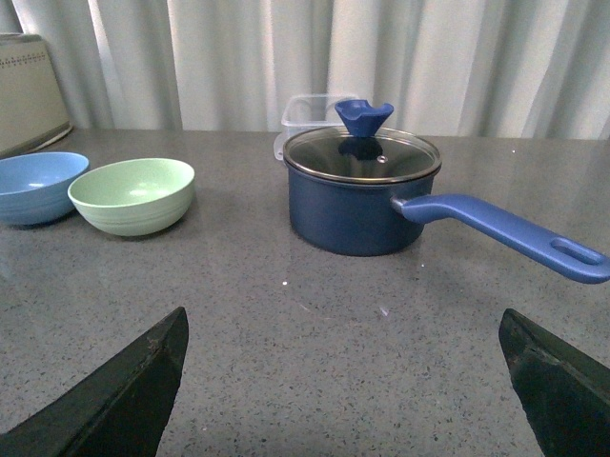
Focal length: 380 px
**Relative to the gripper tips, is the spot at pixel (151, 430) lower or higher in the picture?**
lower

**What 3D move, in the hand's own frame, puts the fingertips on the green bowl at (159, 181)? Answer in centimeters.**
19.6 centimeters left, 11.5 centimeters down and 37.6 centimeters forward

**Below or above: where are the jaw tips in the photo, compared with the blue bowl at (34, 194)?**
below

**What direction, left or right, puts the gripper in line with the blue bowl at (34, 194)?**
left

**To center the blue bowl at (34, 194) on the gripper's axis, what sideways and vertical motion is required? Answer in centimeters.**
30.0 centimeters left and 9.7 centimeters down

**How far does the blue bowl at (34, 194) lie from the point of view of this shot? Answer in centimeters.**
40.5 centimeters

